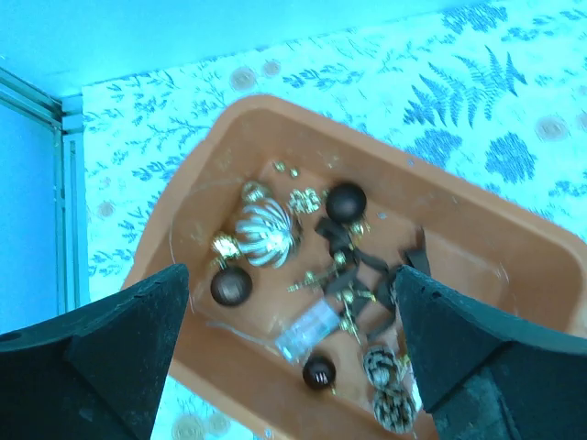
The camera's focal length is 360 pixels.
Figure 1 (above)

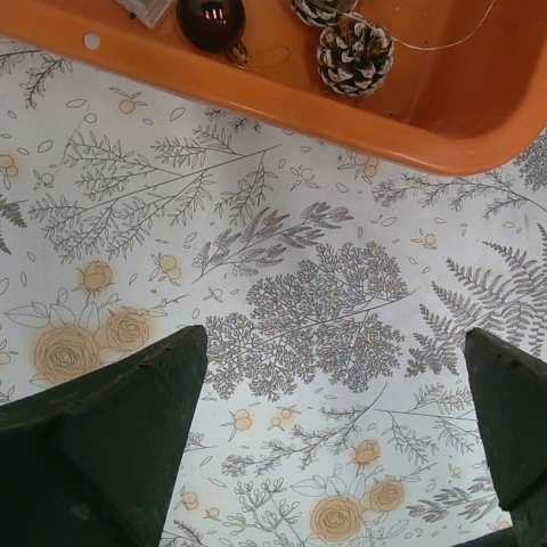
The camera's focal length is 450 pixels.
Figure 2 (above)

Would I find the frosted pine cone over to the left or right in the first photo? Right
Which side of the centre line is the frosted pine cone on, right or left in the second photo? Right
